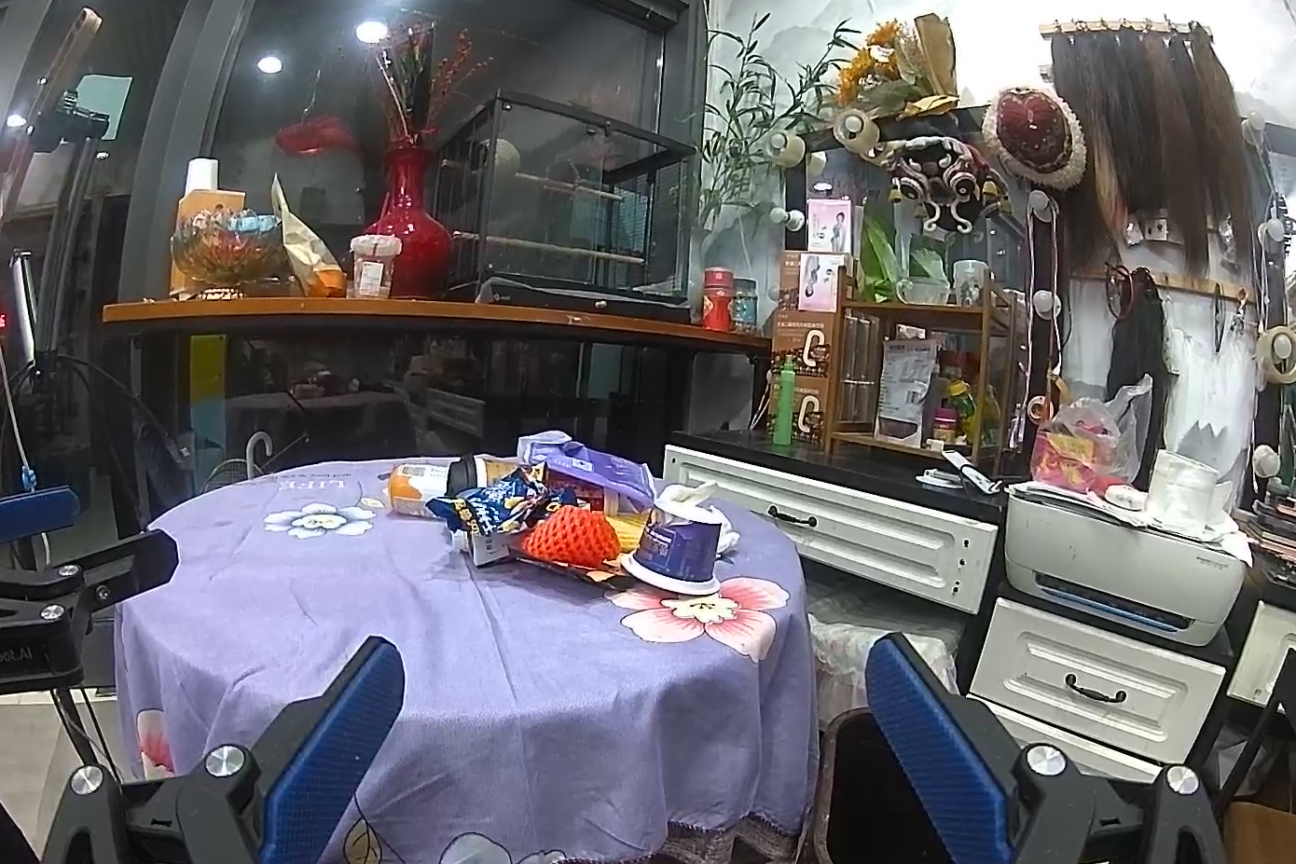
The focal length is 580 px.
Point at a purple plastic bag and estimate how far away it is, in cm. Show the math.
Pixel: (586, 463)
Endpoints: (518, 441), (656, 496)
Size in pixels = √((656 - 518)² + (496 - 441)²) = 149 px
Real size ≈ 16.2 cm
Depth = focal length × real size / size in pixels = 580 × 16.2 / 149 = 63.1 cm
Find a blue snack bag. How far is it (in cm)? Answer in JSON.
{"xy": [484, 510], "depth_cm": 47.5}
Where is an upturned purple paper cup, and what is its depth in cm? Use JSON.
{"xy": [677, 547], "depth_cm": 47.8}
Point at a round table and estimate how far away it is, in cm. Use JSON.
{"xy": [484, 676], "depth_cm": 33.1}
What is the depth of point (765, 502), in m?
1.123
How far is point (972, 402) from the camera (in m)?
1.029
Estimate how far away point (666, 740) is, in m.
0.342
